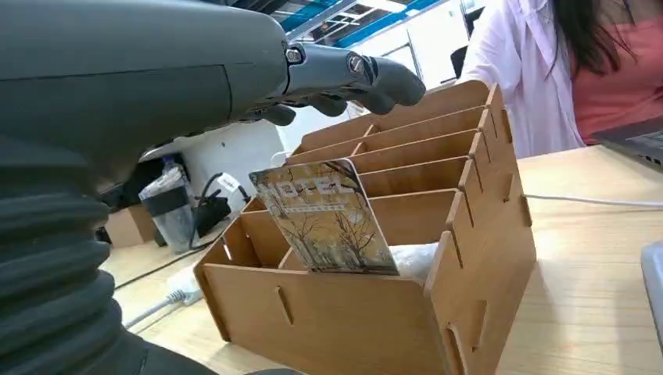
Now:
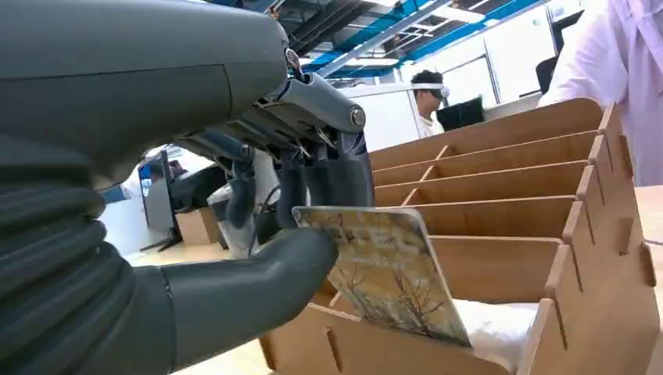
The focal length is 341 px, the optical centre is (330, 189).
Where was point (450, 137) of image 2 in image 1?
[375, 117]
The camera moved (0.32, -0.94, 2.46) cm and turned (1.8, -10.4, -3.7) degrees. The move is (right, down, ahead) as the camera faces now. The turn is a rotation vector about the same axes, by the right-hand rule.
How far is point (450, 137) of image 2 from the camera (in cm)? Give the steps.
Match in image 1: (375, 117)
Lens distortion: small
With the camera's turn undone = (375, 117) rotated by (-1.8, 10.4, 3.7) degrees = (444, 131)
Parallax in x = 444 - 450 = -6 px, too small to triangulate
Depth by eye ~ 26.4 cm
